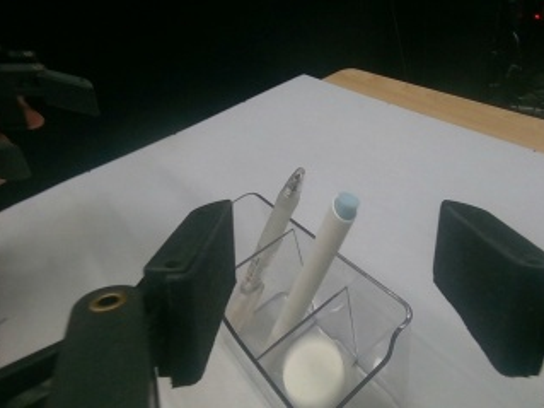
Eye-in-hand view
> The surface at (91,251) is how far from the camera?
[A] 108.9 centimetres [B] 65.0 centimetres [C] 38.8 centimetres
[C] 38.8 centimetres
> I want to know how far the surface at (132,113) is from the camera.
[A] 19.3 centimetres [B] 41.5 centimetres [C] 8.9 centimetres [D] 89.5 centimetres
[D] 89.5 centimetres
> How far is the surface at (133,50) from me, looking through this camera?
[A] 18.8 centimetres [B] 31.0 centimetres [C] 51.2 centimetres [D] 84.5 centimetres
[D] 84.5 centimetres
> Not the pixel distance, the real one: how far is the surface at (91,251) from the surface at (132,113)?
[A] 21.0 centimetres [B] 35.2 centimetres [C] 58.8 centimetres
[C] 58.8 centimetres
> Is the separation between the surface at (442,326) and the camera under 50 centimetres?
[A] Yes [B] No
[A] Yes
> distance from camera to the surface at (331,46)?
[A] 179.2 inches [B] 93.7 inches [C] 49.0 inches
[C] 49.0 inches
